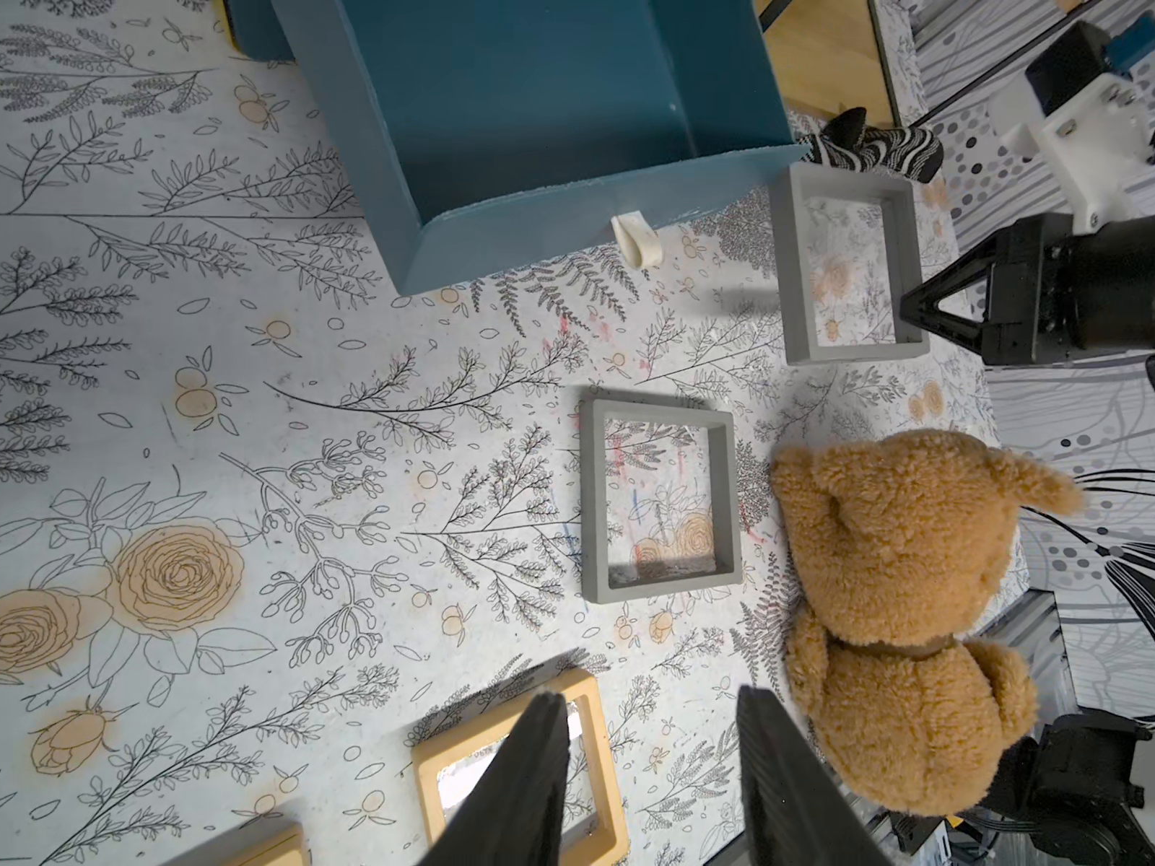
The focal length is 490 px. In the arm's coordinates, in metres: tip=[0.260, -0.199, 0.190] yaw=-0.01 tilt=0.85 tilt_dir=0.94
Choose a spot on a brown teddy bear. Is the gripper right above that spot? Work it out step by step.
Brown teddy bear: at (899, 509)
Going straight down, the gripper lands at: (446, 604)
Offset right in the picture ≈ 0.253 m
Offset up in the picture ≈ 0.046 m
Picture right, in the arm's axes = (cos(yaw), sin(yaw)) = (cos(-0.01), sin(-0.01)) = (1.000, -0.010)
Picture up, in the arm's axes = (-sin(yaw), cos(yaw)) = (0.010, 1.000)
Move = offset right × picture right + offset up × picture up = 0.253 × (1.000, -0.010) + 0.046 × (0.010, 1.000) = (0.253, 0.043) m
Goal = tip + move = (0.260, -0.199) + (0.253, 0.043) = (0.513, -0.156) m
Length of the move = √(0.253² + 0.043²) = 0.257 m
Lined up (within 0.02 m)? 0.257 ≥ 0.02, so no
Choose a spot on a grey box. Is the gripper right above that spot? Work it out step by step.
Grey box: at (600, 410)
Going straight down, the gripper lands at: (446, 604)
Offset right in the picture ≈ 0.080 m
Offset up in the picture ≈ 0.103 m
Picture right, in the arm's axes = (cos(yaw), sin(yaw)) = (cos(-0.01), sin(-0.01)) = (1.000, -0.010)
Picture up, in the arm's axes = (-sin(yaw), cos(yaw)) = (0.010, 1.000)
Move = offset right × picture right + offset up × picture up = 0.080 × (1.000, -0.010) + 0.103 × (0.010, 1.000) = (0.081, 0.102) m
Goal = tip + move = (0.260, -0.199) + (0.081, 0.102) = (0.341, -0.097) m
Length of the move = √(0.081² + 0.102²) = 0.130 m
Lined up (within 0.02 m)? 0.130 ≥ 0.02, so no
